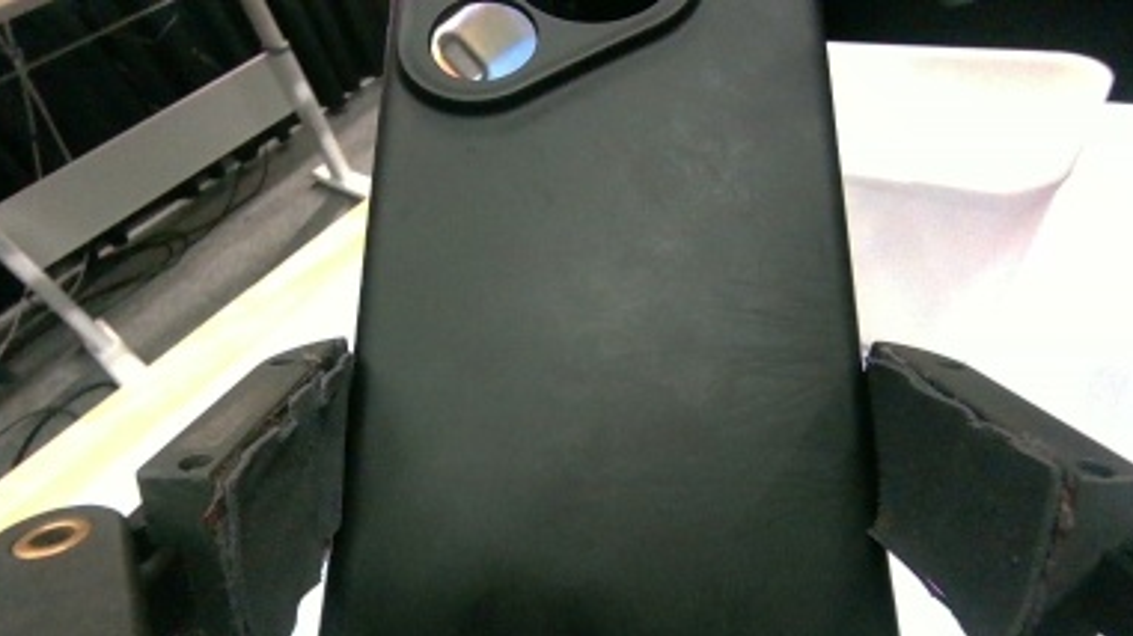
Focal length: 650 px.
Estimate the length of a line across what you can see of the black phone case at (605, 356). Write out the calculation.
Actual size ≈ 6.8 cm
Edges: (358, 356), (857, 356)
Size in pixels = 857 - 358 = 499 px
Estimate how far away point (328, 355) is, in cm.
8.9
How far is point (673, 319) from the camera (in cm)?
8.8
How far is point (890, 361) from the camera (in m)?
0.082
